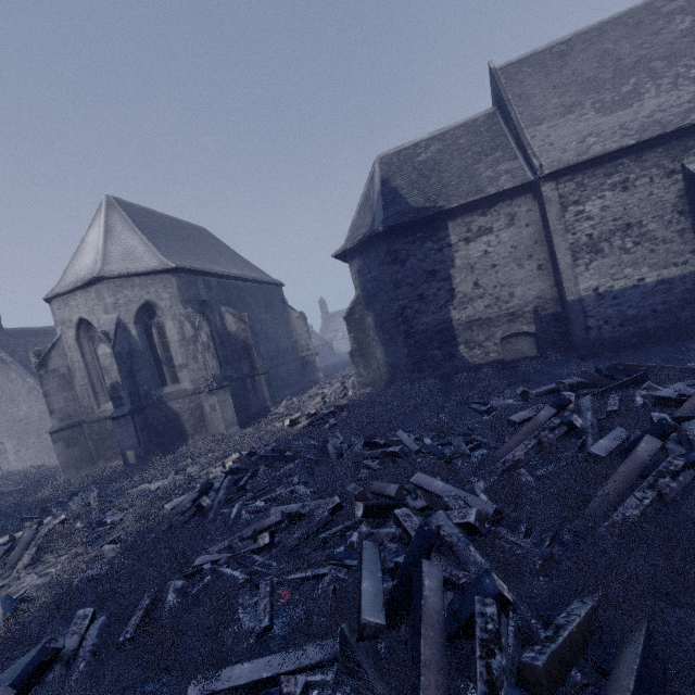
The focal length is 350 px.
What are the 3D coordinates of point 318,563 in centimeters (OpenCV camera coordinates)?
(-39, 292, 471)

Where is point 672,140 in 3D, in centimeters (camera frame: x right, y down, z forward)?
(1084, -689, 1158)

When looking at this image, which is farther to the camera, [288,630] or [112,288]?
[112,288]

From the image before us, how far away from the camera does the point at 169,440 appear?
14.2 meters

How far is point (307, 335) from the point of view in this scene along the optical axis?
80.9ft

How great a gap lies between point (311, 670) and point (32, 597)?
532 centimetres

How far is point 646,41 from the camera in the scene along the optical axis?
1340cm

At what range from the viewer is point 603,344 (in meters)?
12.8

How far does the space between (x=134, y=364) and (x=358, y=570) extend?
12.9 meters

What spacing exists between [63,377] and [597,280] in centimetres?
2092

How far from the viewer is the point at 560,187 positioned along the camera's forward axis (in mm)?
12625

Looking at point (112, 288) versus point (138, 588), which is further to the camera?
point (112, 288)

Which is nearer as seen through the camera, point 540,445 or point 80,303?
point 540,445

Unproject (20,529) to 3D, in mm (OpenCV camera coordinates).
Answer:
(-8185, 4547, 8688)

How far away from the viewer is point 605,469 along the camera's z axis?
4.52 metres

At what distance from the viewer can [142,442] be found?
12969mm

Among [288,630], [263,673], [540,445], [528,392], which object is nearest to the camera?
[263,673]

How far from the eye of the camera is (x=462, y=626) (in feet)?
9.68

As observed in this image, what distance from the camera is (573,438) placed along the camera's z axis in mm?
6344

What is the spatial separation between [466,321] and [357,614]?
12.8m

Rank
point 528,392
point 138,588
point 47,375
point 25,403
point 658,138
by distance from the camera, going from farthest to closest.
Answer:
point 25,403 > point 47,375 > point 658,138 > point 528,392 > point 138,588

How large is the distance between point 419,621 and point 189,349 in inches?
561

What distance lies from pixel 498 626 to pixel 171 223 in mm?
21799
